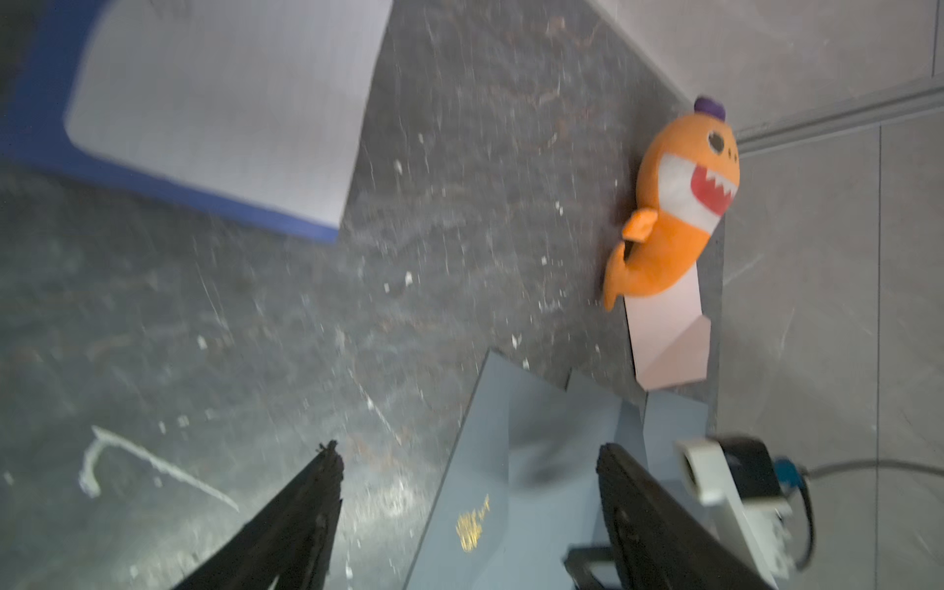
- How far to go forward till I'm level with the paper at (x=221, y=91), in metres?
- about 0.121 metres
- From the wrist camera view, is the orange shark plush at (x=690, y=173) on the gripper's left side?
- nope
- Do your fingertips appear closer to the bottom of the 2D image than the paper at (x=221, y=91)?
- yep
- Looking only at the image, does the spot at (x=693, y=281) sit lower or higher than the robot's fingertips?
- higher
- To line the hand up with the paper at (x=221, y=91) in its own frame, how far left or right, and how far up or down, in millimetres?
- left: 122 millimetres, then up: 93 millimetres
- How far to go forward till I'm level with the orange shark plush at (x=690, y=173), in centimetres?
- about 28.3 centimetres
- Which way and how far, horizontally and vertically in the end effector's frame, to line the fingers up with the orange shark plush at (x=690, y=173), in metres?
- right: 0.223 metres, then up: 0.029 metres
